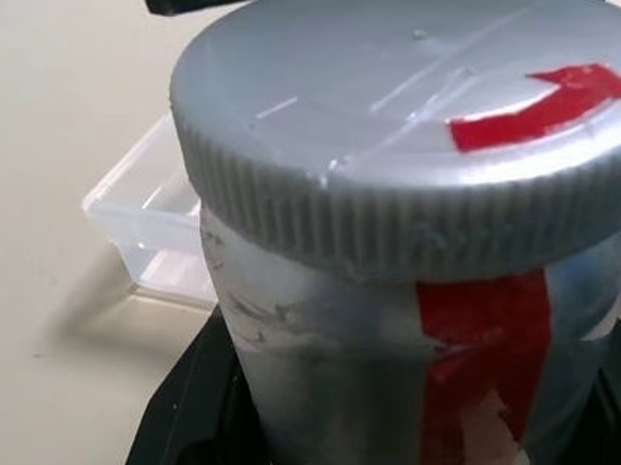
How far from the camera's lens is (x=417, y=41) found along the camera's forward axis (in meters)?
0.068

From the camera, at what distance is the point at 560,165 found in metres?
0.050

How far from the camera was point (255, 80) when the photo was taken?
0.064 metres

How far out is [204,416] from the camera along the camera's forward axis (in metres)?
0.082

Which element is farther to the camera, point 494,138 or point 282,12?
point 282,12

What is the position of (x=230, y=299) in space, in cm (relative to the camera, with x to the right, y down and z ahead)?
(-0.9, 0.8, 7.2)

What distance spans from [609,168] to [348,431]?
4.2 cm

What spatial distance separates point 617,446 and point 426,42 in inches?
2.27

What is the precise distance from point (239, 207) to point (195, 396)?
0.129 ft

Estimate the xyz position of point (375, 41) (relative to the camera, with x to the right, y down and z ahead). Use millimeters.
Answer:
(8, -22, 69)

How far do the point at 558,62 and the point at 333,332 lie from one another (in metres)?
0.037

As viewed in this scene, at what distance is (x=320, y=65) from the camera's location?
65mm

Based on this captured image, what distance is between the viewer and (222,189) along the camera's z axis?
0.060 meters

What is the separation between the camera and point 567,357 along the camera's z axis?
65mm

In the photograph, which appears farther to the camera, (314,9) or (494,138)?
(314,9)

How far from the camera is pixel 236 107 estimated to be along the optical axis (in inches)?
2.39

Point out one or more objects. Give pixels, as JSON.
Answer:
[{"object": "clear plastic box", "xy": [156, 216]}]
